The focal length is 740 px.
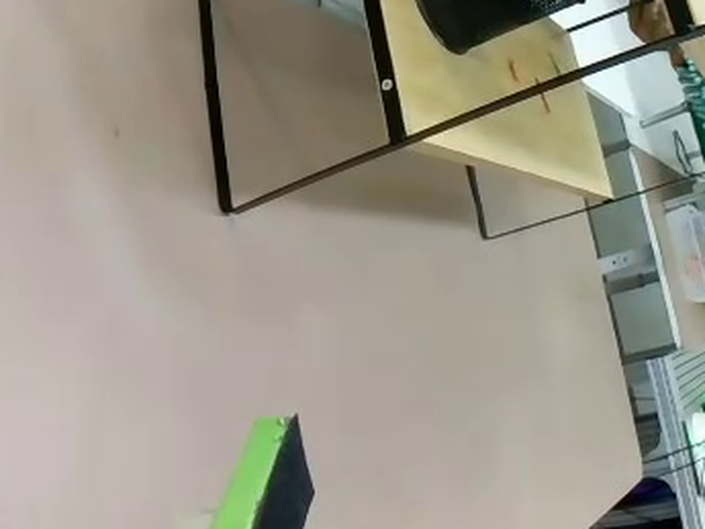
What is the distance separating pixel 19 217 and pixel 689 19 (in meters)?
0.39

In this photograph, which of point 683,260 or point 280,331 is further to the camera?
point 683,260

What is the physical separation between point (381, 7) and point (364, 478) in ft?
1.21

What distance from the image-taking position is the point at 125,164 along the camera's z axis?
1.598ft

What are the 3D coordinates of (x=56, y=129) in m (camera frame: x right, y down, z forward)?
(-0.193, -0.084, 0.447)

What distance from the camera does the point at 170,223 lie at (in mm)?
506

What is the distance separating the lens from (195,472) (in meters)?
0.46

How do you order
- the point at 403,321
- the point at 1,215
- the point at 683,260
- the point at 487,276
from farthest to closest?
the point at 683,260, the point at 487,276, the point at 403,321, the point at 1,215

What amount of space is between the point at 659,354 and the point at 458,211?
1658 mm

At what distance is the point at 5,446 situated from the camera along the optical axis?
1.196 ft

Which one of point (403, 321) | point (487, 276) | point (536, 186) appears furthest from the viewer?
point (536, 186)

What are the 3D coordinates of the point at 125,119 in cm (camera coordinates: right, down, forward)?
(-16.1, -9.9, 49.5)

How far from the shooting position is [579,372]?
102.3cm

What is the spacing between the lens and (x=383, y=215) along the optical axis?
72.5cm

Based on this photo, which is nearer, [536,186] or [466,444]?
[466,444]

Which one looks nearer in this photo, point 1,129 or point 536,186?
point 1,129

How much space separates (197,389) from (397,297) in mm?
272

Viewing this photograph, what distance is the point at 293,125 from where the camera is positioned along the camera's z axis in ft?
2.12

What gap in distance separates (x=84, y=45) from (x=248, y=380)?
0.26 meters

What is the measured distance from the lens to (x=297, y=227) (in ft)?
2.02

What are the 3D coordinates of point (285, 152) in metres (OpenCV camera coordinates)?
(-0.059, -0.095, 0.626)

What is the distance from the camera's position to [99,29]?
0.49m

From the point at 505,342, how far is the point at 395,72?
1.595 feet
